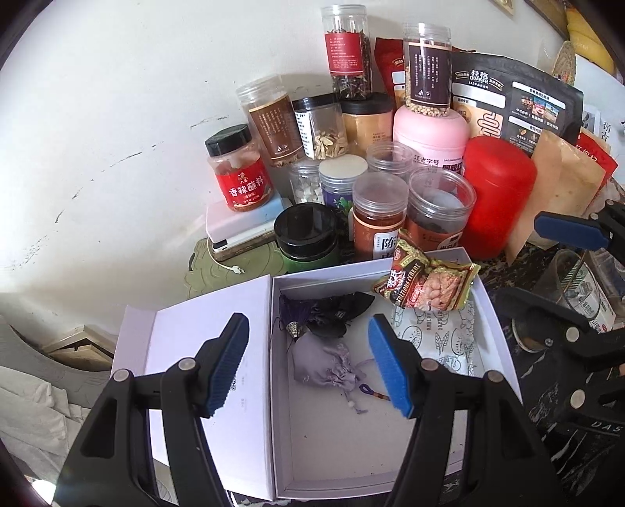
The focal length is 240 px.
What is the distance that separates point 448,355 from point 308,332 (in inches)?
5.58

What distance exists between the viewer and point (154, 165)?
11.10 inches

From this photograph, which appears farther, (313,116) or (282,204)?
(282,204)

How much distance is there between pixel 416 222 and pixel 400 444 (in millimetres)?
240

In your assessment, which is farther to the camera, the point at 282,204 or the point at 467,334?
the point at 282,204

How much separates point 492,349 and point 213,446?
0.947 ft

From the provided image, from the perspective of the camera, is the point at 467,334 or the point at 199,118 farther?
the point at 199,118

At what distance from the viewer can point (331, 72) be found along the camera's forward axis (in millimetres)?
258

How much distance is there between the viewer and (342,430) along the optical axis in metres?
0.187

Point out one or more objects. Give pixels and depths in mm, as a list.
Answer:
- cereal packet (427, 287): 198 mm
- lavender drawstring pouch (324, 365): 205 mm
- black pouch (340, 312): 249 mm
- white patterned sachet (437, 339): 191 mm
- red canister (496, 195): 208 mm
- small metal tassel cap (295, 330): 249 mm

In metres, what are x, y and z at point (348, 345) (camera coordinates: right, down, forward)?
(0.043, 0.102, 0.244)

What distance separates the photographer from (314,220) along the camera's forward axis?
10.75 inches

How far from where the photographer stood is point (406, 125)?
253 millimetres

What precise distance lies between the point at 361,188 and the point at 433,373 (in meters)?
0.197

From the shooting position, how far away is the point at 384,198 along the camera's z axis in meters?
0.224

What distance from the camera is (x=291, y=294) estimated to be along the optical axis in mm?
276

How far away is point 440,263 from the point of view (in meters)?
0.206

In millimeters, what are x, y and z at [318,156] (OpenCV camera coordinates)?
(12, -118, 284)
